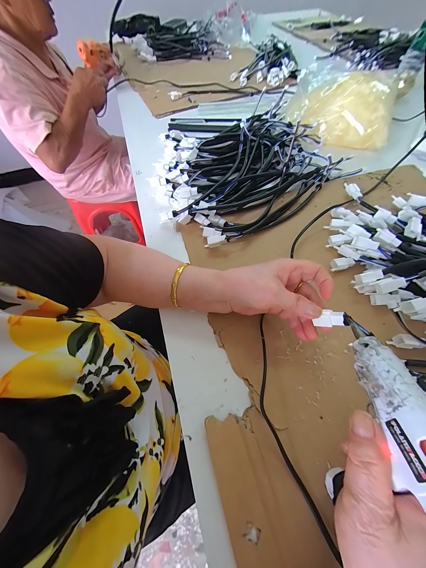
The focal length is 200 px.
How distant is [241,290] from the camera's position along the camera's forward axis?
0.22 m

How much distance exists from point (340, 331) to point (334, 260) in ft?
0.36

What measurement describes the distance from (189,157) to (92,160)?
0.62 m

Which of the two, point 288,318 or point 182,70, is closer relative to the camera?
point 288,318

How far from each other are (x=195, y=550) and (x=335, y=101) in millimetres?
1395

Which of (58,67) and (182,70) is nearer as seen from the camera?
(58,67)

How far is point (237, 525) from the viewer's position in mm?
184

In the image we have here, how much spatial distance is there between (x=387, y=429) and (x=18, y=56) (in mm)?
1023

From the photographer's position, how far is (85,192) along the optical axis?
0.84 meters

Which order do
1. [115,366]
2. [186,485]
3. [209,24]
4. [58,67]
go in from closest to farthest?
1. [115,366]
2. [186,485]
3. [58,67]
4. [209,24]

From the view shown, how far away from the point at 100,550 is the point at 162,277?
22.2 centimetres

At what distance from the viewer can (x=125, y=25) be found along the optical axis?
3.065ft

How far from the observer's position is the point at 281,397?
22.8 cm

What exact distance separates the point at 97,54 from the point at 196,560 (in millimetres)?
1685

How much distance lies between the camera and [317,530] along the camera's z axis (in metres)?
0.17

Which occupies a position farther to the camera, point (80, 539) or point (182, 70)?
point (182, 70)

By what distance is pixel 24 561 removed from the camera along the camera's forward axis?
115 mm

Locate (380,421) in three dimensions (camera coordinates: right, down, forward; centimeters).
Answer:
(11.4, 9.3, 13.7)

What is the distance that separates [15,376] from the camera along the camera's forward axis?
13.7cm

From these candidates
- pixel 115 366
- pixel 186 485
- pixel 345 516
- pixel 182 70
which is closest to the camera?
pixel 345 516

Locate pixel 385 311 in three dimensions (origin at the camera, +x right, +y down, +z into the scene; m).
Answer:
(0.234, 0.038, 0.275)

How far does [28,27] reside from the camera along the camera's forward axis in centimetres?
56.6

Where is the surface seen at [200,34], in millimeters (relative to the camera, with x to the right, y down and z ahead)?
(-54, -1092, 885)
